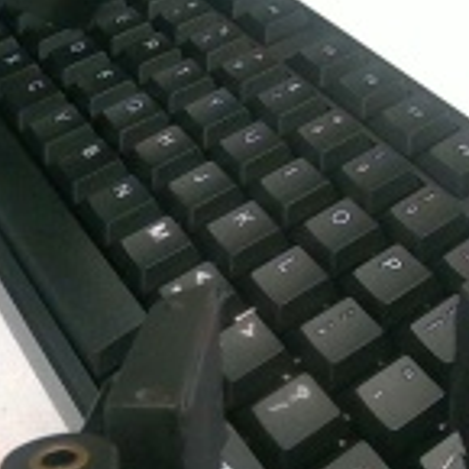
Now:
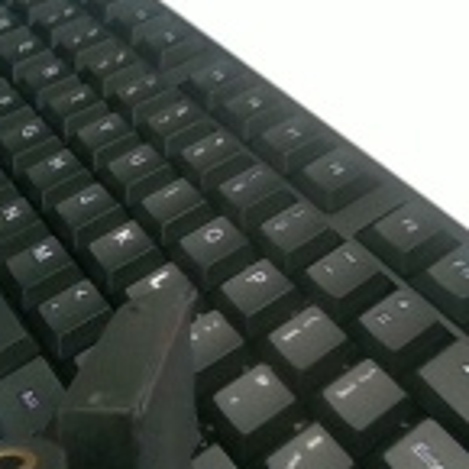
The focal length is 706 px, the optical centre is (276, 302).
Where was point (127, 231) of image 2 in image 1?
[247, 212]
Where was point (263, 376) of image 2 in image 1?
[408, 369]
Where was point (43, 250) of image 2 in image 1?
[159, 230]
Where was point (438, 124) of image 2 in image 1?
out of view
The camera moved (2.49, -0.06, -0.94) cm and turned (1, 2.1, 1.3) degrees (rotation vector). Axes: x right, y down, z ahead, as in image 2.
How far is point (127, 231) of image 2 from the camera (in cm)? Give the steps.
In image 1: (247, 212)
Lens distortion: small
With the camera's turn undone = (247, 212) rotated by (-1, -2.1, -1.3) degrees = (219, 225)
Parallax in x = 219 - 127 = 92 px
Pixels from centre = 219 - 276 = -57 px
Depth = (focal length * move right - pixels from centre * move ahead) / parallax = (706 * 2.49 - (-57) * (-0.94)) / 92 = (1757.94 - 53.58) / 92 = 1704.36 / 92 = 18.5 cm
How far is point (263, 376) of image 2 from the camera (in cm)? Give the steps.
In image 1: (408, 369)
Lens distortion: small
With the camera's turn undone = (408, 369) rotated by (-1, -2.1, -1.3) degrees = (383, 378)
Parallax in x = 383 - 263 = 120 px
Pixels from centre = 383 - 276 = 107 px
Depth = (focal length * move right - pixels from centre * move ahead) / parallax = (706 * 2.49 - 107 * (-0.94)) / 120 = (1757.94 - (-100.58)) / 120 = 1858.52 / 120 = 15.5 cm
